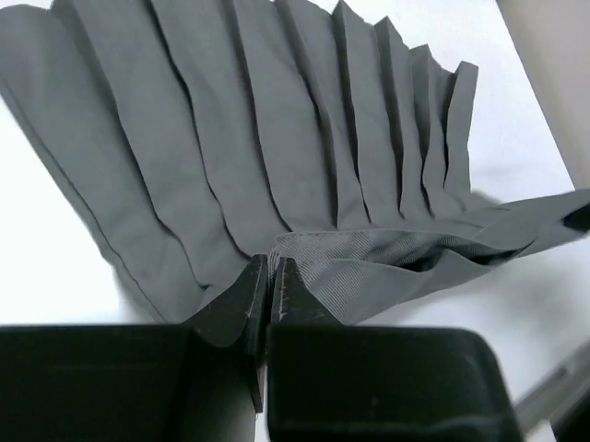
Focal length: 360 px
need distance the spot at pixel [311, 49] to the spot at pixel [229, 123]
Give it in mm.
The distance is about 127 mm.
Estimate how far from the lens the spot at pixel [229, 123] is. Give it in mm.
Somewhere near 304 mm.
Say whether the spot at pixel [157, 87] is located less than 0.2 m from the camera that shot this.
no
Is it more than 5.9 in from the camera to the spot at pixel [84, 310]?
yes
